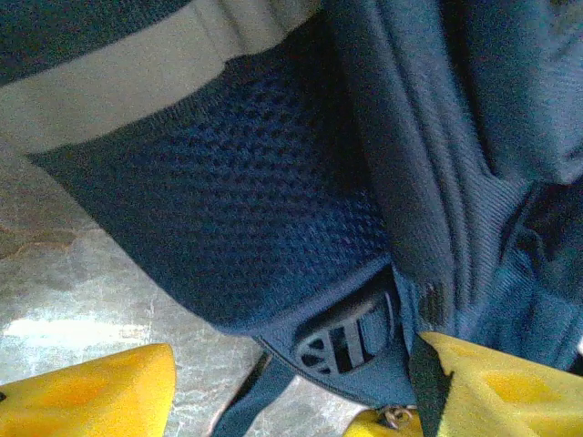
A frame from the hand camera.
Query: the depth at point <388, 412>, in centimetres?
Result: around 17.1 cm
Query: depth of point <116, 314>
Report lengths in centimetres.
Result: around 11.8 cm
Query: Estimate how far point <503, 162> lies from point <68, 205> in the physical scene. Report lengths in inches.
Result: around 4.3 in
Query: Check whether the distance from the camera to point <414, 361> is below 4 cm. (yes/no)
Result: no
